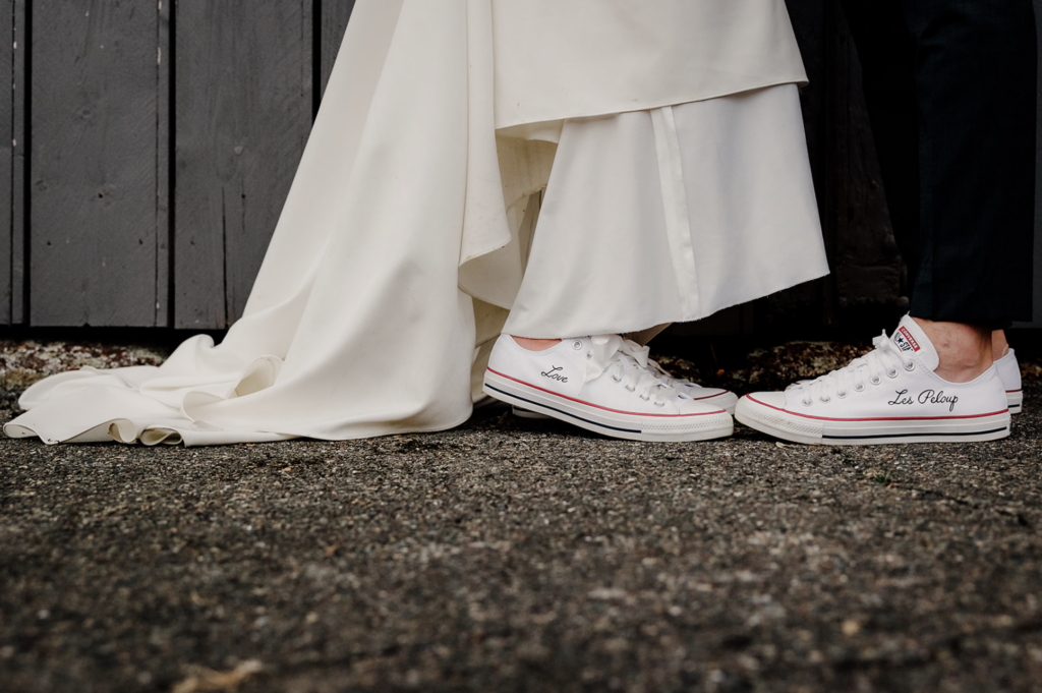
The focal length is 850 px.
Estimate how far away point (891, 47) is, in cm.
105.2
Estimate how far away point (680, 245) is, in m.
0.946
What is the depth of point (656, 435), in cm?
94.1
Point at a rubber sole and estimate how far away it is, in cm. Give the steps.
Position in the image: (868, 427)
Opposite edges: (735, 417), (1007, 434)
Size in the image = √((1007 − 735)² + (434 − 417)²) = 273 px
Physical size ≈ 29.0 cm
Depth = focal length × physical size / size in the image = 850 × 29.0 / 273 = 90.3 cm
